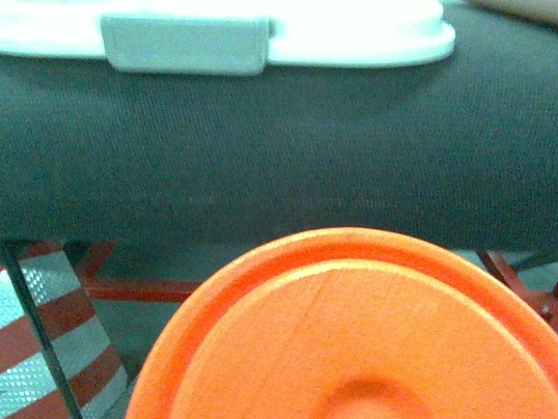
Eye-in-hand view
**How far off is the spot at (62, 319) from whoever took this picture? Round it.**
59 cm.

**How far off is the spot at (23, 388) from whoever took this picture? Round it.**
56 cm.

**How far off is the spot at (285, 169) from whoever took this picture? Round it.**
17 cm.

